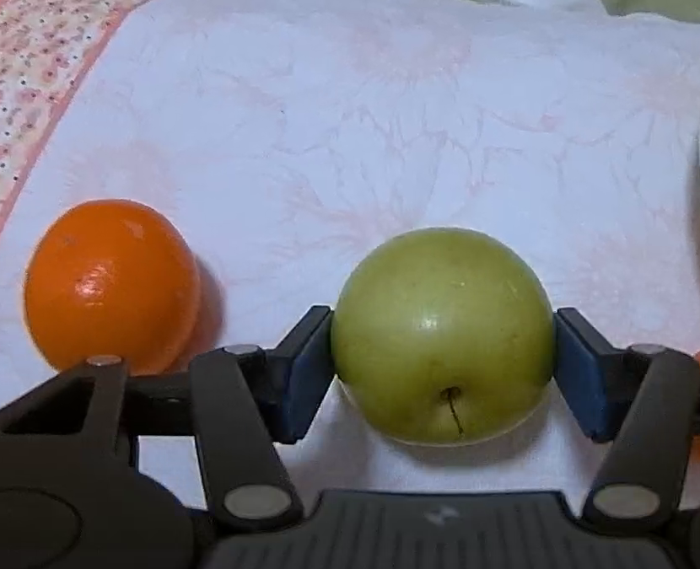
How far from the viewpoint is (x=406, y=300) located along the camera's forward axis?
12.7cm

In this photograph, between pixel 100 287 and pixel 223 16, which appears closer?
pixel 100 287

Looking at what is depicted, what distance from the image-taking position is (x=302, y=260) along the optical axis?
20.8 cm

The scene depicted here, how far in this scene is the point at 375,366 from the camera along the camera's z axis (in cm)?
12.9

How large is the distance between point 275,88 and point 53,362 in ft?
0.447

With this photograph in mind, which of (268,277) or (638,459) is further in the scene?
(268,277)

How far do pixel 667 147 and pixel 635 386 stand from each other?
5.70 inches

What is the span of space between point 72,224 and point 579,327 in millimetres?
143

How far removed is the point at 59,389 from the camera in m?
0.089

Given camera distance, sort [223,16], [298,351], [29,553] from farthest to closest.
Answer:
[223,16]
[298,351]
[29,553]

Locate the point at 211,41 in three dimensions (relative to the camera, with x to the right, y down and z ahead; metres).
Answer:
(-0.064, -0.105, 0.261)

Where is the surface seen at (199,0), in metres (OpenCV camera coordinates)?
(-0.078, -0.136, 0.282)

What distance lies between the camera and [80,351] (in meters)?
0.171

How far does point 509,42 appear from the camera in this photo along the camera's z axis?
24.0cm

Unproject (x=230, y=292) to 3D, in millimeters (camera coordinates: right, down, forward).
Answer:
(-40, 3, 207)

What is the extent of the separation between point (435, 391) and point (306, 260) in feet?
0.304

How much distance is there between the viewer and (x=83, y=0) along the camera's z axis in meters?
0.295

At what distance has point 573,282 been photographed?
192mm

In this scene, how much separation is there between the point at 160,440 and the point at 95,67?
0.575ft

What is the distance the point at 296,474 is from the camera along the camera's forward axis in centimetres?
18.0

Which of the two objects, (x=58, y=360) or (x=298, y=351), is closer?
(x=298, y=351)

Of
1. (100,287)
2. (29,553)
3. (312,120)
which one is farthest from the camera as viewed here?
(312,120)

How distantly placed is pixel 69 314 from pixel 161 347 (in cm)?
2.9
